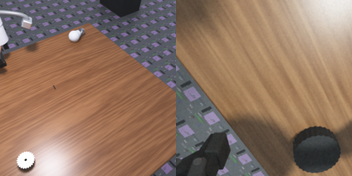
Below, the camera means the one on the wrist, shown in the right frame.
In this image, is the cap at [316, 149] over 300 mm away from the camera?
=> No.
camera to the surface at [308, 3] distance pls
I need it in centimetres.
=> 12.6 cm.
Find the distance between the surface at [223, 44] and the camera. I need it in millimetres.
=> 139 mm.
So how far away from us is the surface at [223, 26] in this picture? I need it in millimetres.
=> 135 mm.
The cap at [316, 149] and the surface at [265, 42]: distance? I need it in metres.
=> 0.085 m.
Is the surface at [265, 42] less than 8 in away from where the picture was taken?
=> Yes.
